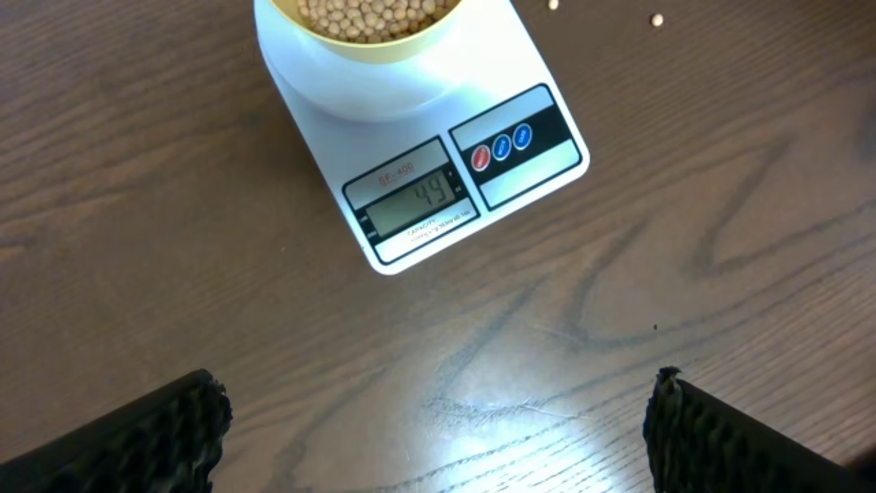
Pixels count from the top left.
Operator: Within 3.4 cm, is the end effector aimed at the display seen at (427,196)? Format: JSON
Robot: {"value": true}
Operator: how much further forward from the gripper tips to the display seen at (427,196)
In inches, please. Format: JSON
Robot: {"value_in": 7.3}
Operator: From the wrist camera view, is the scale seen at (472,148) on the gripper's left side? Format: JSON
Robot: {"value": false}
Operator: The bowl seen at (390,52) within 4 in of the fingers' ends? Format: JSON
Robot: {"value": false}
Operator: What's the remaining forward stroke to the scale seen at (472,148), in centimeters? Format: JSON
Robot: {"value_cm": 19.8}
